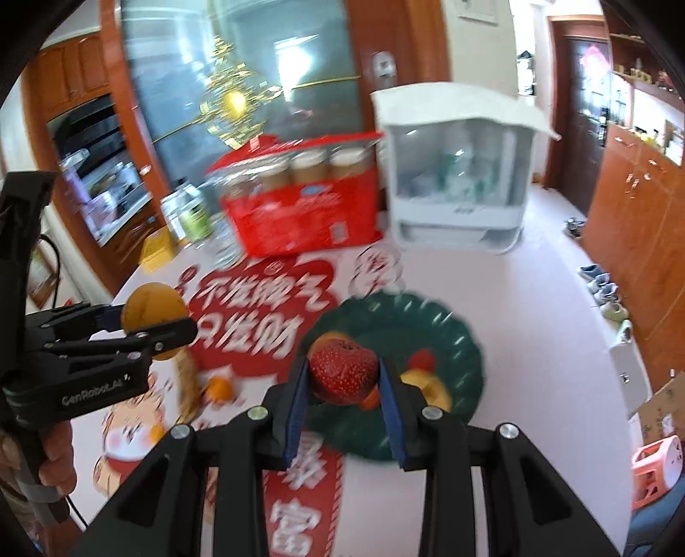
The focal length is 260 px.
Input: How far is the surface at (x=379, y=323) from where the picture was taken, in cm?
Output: 36.8
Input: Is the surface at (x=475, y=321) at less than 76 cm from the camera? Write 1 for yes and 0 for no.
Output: 1
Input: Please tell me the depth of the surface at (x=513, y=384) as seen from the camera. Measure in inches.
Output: 10.9
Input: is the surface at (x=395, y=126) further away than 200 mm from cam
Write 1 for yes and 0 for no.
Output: 1
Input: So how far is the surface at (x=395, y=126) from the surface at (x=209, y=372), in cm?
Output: 46.8
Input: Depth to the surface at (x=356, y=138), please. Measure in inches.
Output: 15.1
